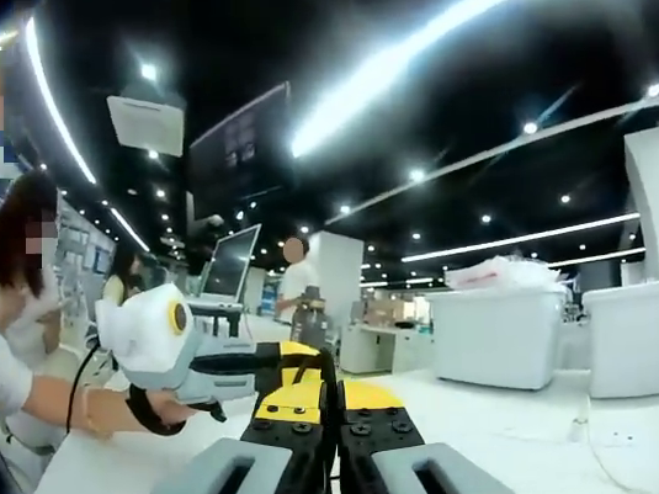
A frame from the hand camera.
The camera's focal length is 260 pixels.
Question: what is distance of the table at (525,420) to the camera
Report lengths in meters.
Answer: 0.29 m

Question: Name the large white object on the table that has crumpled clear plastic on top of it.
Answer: A white plastic bin

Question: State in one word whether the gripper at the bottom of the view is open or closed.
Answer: Closed

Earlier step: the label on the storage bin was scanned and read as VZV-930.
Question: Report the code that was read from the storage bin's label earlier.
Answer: VZV-930

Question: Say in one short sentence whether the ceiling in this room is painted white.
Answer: No, the ceiling is black.

